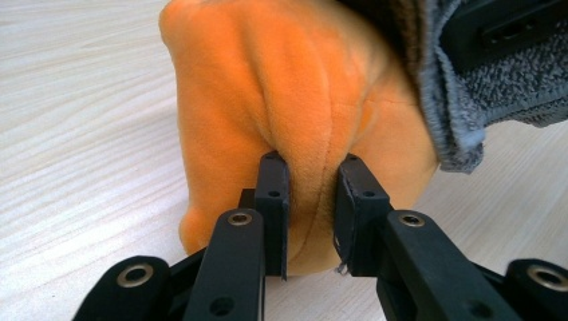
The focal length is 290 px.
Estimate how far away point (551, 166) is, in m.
0.24
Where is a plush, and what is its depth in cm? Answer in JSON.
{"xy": [296, 88], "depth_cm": 10.4}
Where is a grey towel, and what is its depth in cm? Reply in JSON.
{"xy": [513, 90], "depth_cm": 11.5}
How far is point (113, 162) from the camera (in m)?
0.18
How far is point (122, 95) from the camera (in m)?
0.22
